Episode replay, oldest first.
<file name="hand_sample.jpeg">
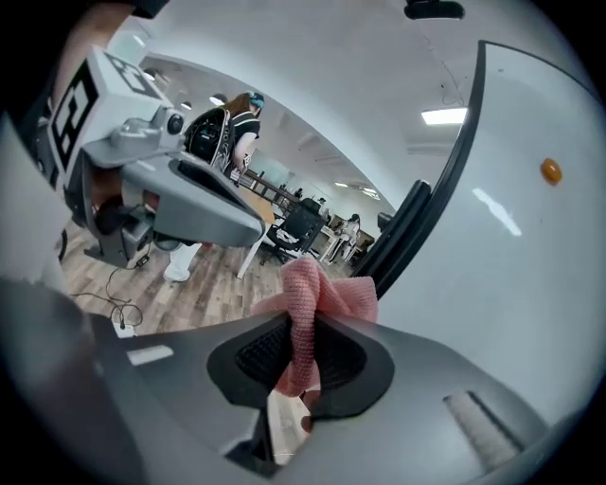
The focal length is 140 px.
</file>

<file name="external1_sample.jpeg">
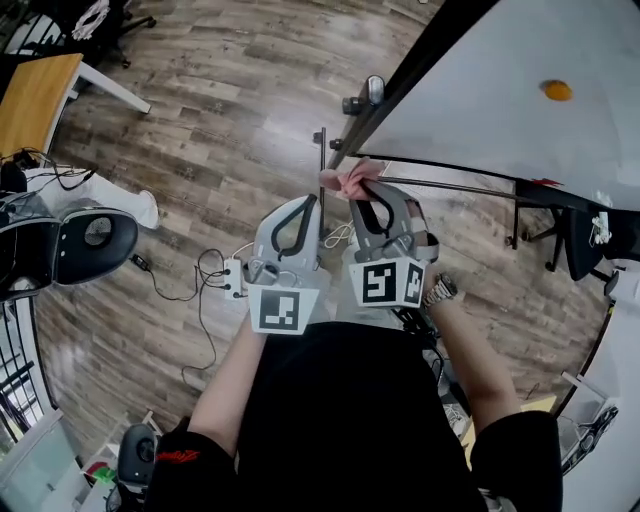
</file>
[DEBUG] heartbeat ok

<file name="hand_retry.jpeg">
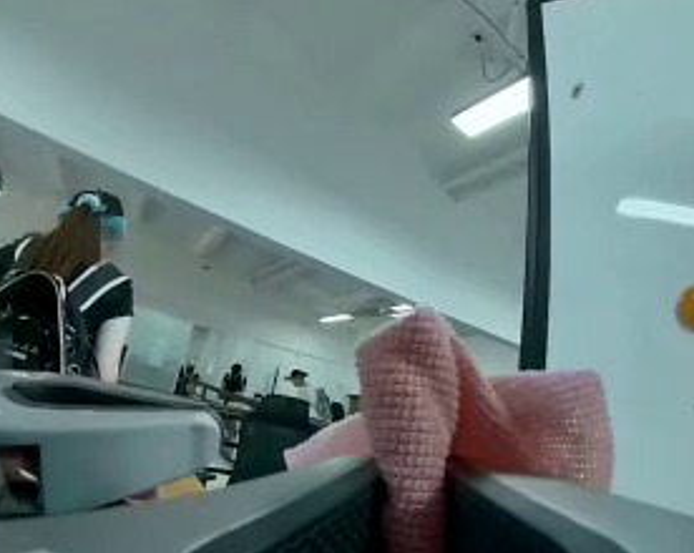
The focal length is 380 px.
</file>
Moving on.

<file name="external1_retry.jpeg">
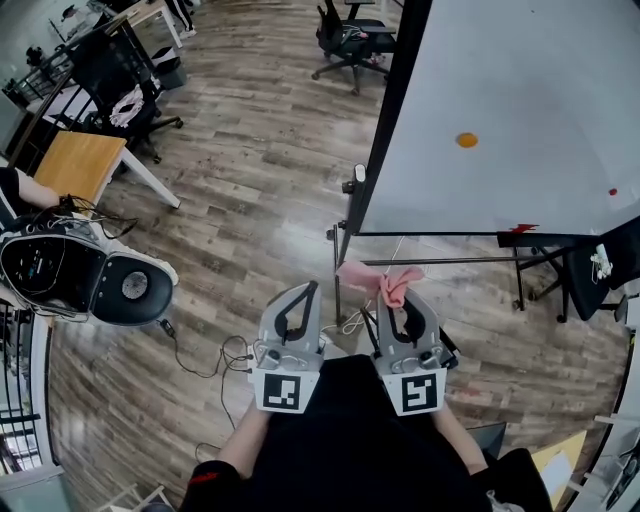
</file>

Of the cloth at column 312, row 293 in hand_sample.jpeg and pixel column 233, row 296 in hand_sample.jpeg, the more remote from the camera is pixel column 233, row 296 in hand_sample.jpeg.
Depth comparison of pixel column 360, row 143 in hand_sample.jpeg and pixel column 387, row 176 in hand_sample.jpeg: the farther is pixel column 387, row 176 in hand_sample.jpeg.
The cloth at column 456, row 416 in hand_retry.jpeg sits 0.1 meters from the camera.
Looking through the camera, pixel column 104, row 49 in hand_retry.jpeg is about 2.2 meters away.
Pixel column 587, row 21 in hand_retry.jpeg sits 0.3 meters from the camera.
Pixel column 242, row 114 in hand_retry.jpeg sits 2.7 meters from the camera.
